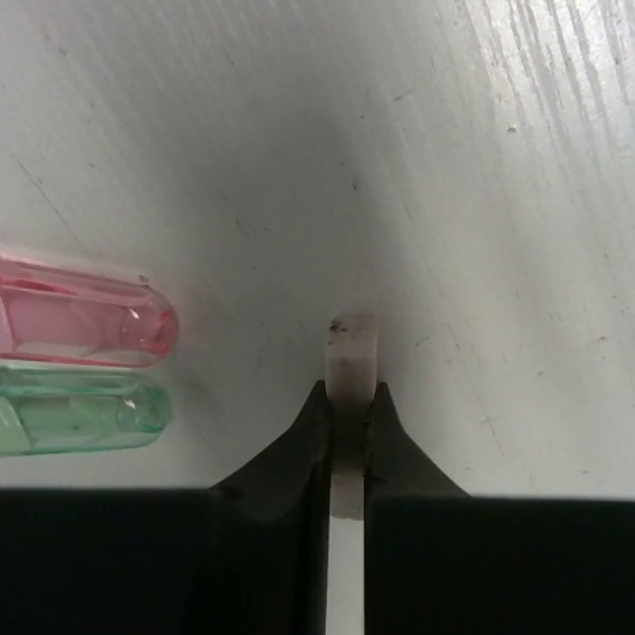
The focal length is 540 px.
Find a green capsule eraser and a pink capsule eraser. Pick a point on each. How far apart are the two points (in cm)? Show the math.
Green capsule eraser: at (64, 409), depth ≈ 14.3 cm
Pink capsule eraser: at (64, 316), depth ≈ 12.8 cm
Difference across the image ≈ 2.6 cm
Depth difference = 14.3 - 12.8 = 1.5 cm
Straight-line distance = √(difference across the image² + depth difference²) = √(2.6² + 1.5²) = 3.0 cm
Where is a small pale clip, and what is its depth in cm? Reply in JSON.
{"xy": [352, 357], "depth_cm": 12.7}
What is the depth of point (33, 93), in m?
0.112
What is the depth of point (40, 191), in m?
0.123
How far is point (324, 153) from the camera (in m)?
0.117
